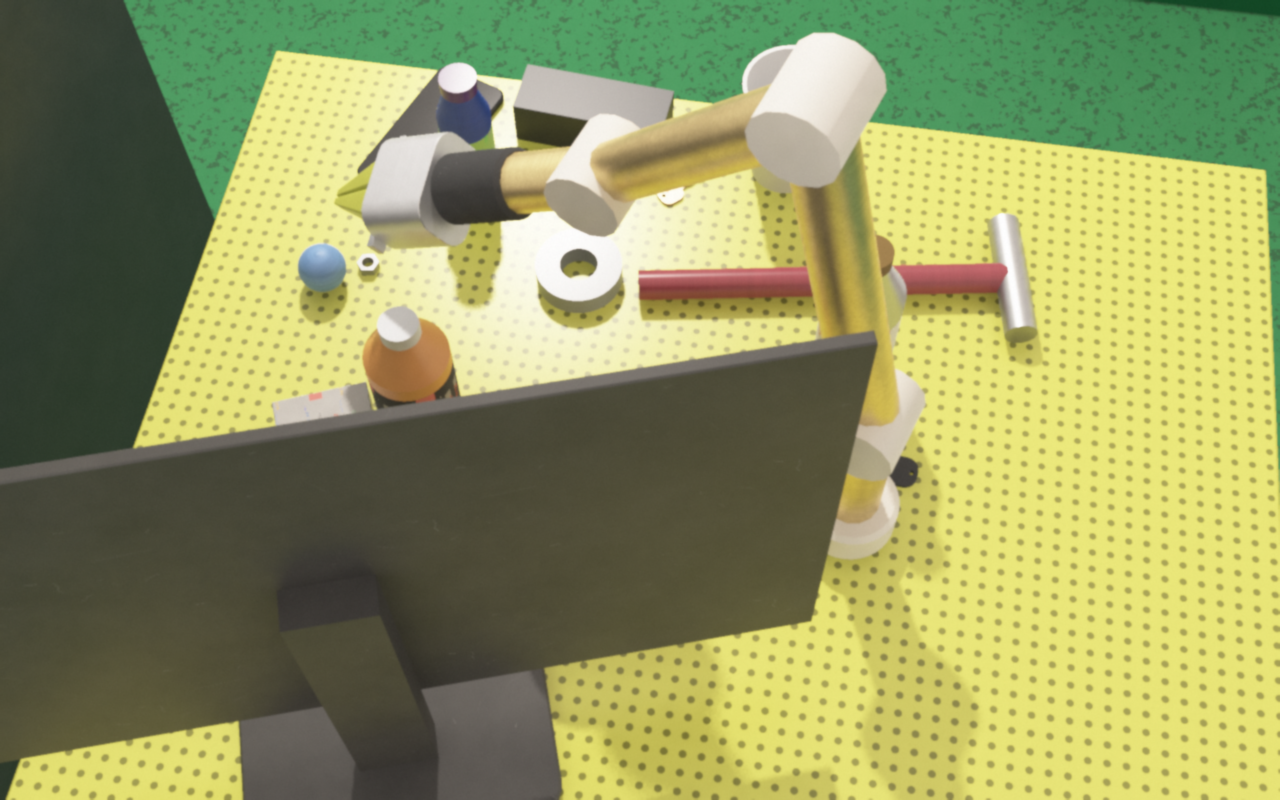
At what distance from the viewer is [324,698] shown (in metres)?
0.953

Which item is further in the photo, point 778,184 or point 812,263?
point 778,184

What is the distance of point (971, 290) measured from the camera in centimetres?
127.6

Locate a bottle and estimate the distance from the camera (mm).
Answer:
[408, 360], 1130 mm

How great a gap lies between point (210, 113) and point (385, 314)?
1.425 meters

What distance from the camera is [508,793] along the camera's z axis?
3.546 feet

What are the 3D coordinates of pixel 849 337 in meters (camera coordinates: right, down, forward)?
(0.101, -0.030, 0.750)

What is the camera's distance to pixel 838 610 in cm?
115.6

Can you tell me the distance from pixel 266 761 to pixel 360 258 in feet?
1.403

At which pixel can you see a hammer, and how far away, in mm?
(916,277), 1271 mm

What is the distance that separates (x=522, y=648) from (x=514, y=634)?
0.089 ft

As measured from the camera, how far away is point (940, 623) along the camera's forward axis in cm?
115.0

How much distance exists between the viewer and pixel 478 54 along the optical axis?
97.00 inches

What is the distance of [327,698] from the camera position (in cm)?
95.4

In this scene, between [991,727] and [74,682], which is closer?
[74,682]

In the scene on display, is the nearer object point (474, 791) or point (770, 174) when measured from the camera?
point (474, 791)

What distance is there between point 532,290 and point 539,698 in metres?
0.355

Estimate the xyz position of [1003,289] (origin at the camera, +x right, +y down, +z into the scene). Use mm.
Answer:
(295, -90, 1268)

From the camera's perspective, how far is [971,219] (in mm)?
1329
